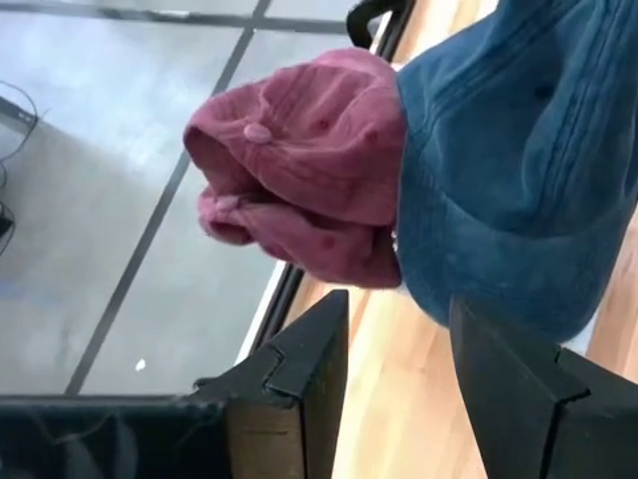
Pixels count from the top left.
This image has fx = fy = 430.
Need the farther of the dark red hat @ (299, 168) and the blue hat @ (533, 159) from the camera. The dark red hat, by depth.
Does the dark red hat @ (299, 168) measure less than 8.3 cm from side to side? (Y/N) N
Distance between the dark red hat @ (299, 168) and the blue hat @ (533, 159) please About 14 cm.
